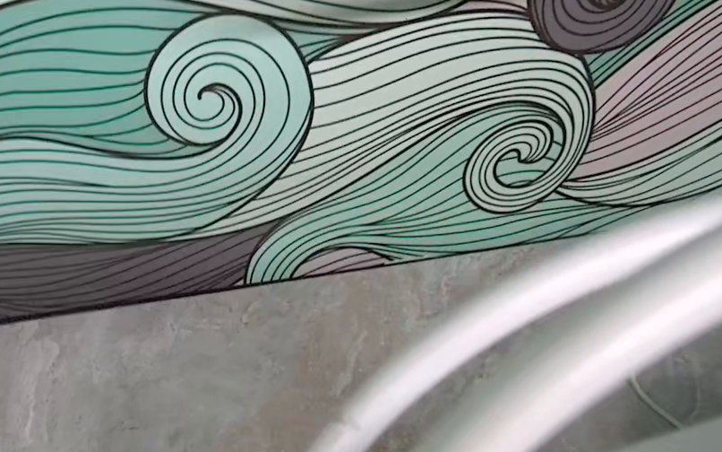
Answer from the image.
Looking at this photo, what's the depth of pixel (169, 110)? A rough figure will do. Tell me briefly. Looks like 515 mm.
Looking at this photo, what's the depth of pixel (511, 226)? A rough figure will do. Tell me briefly. Looks like 692 mm.
Looking at this photo, what's the depth of pixel (381, 282)? A rough figure will do. Tell me briefly. Looks like 634 mm.
Looking at this photo, what's the depth of pixel (356, 231)? A rough figure will do. Tell me briefly. Looks like 646 mm.
Looking at this photo, what's the depth of pixel (281, 13)? A rough figure will do. Tell me briefly. Looks like 496 mm.
Looking at this photo, what's the depth of pixel (286, 392)? A rough figure will do. Tell me briefly. Looks like 533 mm.
distance from camera to pixel (312, 285)? A rough figure will do. Tell me briefly. Around 627 mm.
